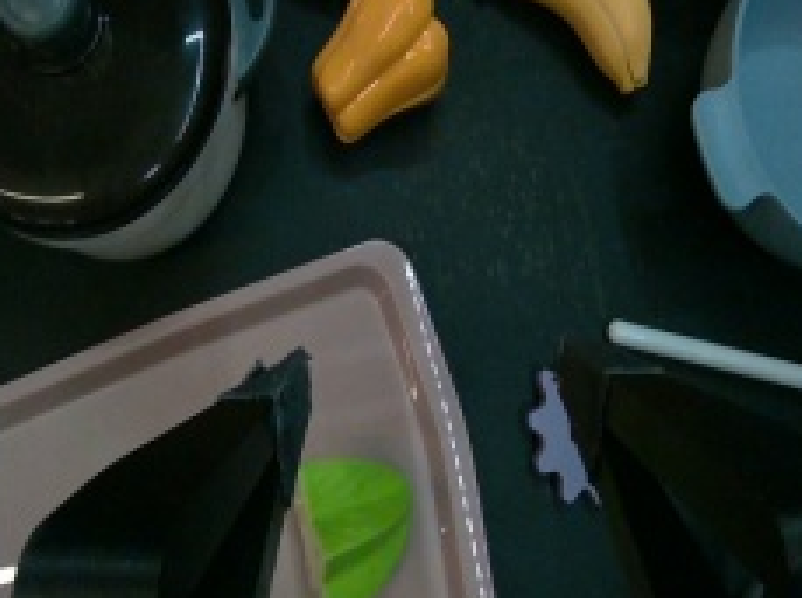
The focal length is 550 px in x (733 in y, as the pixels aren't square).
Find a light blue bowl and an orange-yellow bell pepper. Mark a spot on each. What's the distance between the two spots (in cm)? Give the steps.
Light blue bowl: pixel (775, 110), depth ≈ 30.6 cm
Orange-yellow bell pepper: pixel (390, 54), depth ≈ 26.2 cm
Gap in the image plane ≈ 21.5 cm
Depth gap = 30.6 - 26.2 = 4.4 cm
Total distance = sqrt(gap in the image plane^2 + depth gap^2) = sqrt(21.5^2 + 4.4^2) = 21.9 cm
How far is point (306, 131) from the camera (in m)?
0.281
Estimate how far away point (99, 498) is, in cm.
8.0
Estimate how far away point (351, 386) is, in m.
0.261
